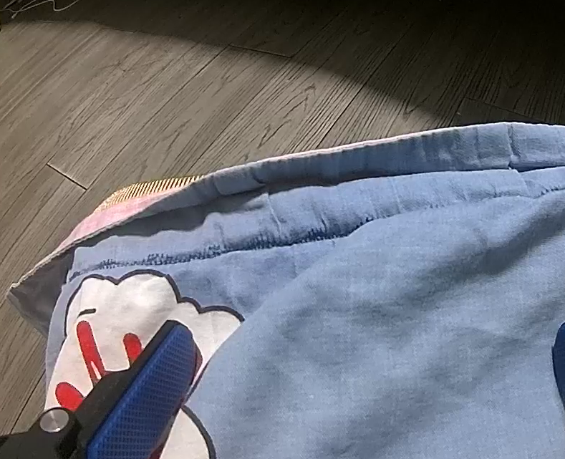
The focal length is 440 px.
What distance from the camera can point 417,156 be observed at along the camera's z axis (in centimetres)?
12.2

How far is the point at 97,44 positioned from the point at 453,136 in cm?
80.0

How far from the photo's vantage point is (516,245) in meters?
0.103

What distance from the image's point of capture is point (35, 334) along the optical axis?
0.418 metres

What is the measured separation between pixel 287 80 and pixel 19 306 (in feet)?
1.459

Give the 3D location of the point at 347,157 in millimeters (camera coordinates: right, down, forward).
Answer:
(18, -21, 124)

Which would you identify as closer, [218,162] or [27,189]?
[218,162]

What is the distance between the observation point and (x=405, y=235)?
109 mm

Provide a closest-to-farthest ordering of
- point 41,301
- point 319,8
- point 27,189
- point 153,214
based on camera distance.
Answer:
point 153,214
point 41,301
point 27,189
point 319,8

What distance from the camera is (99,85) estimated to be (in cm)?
64.5

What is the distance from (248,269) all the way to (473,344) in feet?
0.198

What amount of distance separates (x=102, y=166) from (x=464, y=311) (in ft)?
1.721

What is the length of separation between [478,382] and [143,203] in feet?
0.365

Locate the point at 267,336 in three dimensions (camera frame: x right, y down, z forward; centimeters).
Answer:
(-0.4, 2.5, 10.2)

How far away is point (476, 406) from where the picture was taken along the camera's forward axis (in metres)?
0.090

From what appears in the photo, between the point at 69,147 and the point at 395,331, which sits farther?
the point at 69,147

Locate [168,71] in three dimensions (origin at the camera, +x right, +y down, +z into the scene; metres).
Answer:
(-0.178, -0.229, 0.617)

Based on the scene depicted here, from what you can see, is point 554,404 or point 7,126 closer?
point 554,404

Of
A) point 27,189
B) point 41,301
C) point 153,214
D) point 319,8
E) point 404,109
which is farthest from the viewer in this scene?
point 319,8

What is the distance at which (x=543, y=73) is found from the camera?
18.44 inches

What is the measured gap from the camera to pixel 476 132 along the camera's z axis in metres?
0.121

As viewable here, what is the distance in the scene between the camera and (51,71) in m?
0.725

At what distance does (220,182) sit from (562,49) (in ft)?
1.930
